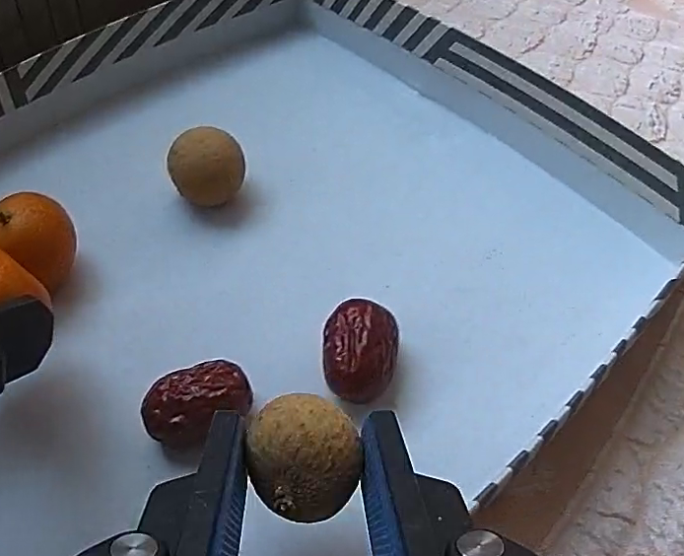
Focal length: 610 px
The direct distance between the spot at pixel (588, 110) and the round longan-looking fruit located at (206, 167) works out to 135 mm.
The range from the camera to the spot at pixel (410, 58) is 251 mm.
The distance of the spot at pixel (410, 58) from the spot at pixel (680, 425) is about 181 mm.
